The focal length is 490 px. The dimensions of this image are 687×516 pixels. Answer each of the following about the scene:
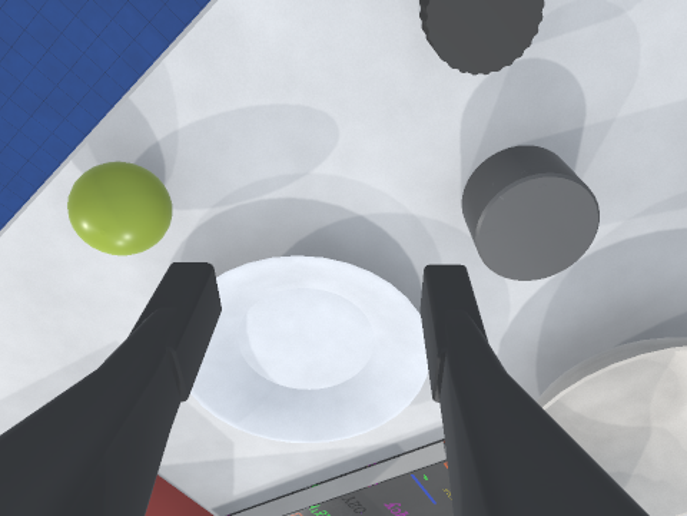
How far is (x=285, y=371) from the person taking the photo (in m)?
0.32

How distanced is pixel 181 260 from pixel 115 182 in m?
0.07

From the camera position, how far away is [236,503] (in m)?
0.40

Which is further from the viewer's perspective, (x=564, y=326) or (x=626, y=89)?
(x=564, y=326)

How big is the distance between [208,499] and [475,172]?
330 mm

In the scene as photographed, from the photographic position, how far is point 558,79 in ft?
0.72

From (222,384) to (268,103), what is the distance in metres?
0.17

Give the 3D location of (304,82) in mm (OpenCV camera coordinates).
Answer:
(-17, -78, 222)

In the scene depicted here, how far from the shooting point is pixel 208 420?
347 millimetres

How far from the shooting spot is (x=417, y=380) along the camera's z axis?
29.7 centimetres

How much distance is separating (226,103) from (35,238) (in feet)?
0.42

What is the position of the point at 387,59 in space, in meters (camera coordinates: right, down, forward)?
(0.019, -0.087, 0.216)

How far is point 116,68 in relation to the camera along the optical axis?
1.13m

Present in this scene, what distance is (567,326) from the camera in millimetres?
299

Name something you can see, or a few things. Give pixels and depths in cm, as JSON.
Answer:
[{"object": "bowl", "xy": [679, 417], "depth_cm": 33.7}, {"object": "cap", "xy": [480, 32], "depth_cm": 18.9}, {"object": "plate", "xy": [311, 350], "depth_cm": 30.5}, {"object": "cylinder", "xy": [528, 214], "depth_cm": 21.6}, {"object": "ball", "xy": [119, 208], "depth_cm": 21.4}]

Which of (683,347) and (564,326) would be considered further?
(564,326)

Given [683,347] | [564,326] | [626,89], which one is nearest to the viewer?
[626,89]

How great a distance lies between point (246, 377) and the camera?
314 mm
